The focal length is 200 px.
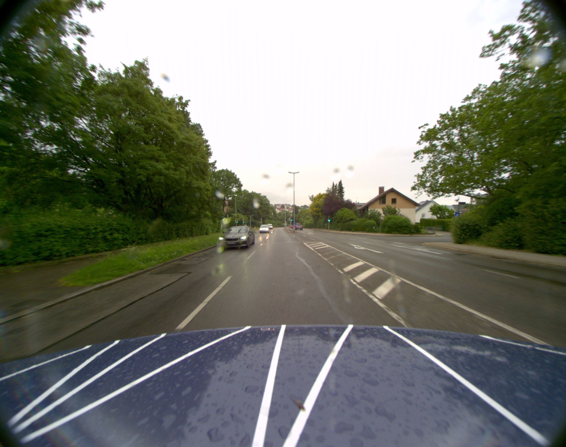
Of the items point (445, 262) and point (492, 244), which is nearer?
point (445, 262)

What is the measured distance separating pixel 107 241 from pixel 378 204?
45.8 meters

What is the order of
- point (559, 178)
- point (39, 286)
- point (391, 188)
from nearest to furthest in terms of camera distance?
point (39, 286)
point (559, 178)
point (391, 188)

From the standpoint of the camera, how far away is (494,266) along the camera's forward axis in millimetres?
7400

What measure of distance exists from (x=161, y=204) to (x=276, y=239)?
12.0 metres

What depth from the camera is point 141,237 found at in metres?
12.6

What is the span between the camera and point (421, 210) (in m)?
70.0

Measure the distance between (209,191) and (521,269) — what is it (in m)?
18.2

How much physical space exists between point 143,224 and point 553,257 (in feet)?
70.5

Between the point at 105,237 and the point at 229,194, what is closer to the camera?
the point at 105,237

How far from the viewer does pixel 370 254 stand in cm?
991

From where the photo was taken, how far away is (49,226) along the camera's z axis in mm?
7391

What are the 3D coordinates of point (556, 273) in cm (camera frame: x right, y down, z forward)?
(899, 158, 655)

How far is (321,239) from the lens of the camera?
61.2 ft

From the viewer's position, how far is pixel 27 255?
674 cm

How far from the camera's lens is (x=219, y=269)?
7574mm

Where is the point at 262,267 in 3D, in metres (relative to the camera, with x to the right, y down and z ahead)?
(-0.83, 1.59, 7.61)

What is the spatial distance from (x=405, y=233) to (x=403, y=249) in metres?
21.5

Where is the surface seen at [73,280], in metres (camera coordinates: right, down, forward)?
(-5.80, 1.51, 5.48)

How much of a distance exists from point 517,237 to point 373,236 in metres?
16.4

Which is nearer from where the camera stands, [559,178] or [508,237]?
[559,178]

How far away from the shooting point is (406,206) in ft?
140

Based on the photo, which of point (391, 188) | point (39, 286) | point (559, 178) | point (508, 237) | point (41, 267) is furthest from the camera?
point (391, 188)
